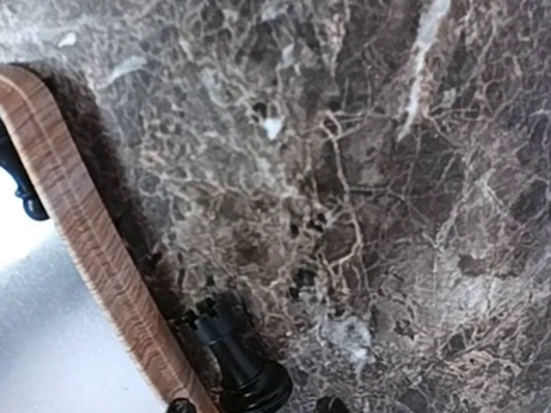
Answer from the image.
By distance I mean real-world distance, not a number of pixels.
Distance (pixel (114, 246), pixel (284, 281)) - 38 mm
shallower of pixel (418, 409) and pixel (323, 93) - pixel (323, 93)
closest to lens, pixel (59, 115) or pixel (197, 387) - pixel (59, 115)
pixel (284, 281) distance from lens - 106 mm
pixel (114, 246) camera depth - 96 mm
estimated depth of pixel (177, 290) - 107 mm
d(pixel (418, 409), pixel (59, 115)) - 117 mm
